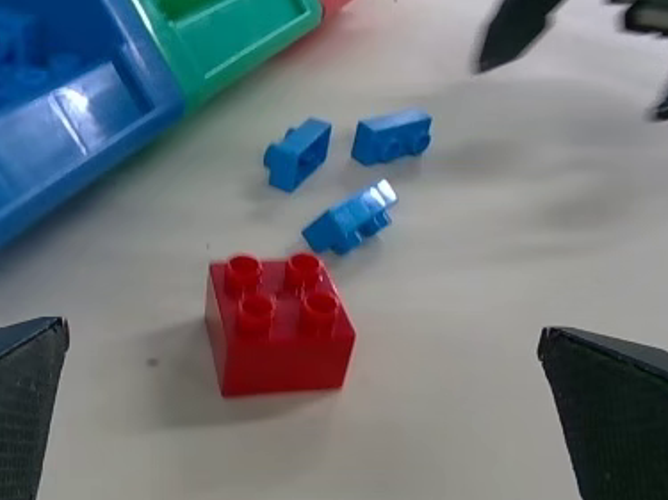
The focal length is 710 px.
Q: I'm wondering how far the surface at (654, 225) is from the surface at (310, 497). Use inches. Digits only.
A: 6.9
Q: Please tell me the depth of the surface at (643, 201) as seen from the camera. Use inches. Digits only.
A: 10.9
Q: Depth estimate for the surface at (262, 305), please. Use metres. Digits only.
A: 0.167
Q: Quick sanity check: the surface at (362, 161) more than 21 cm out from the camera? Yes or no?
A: yes
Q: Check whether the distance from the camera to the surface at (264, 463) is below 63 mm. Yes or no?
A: no
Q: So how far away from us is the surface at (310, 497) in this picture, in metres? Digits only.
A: 0.151
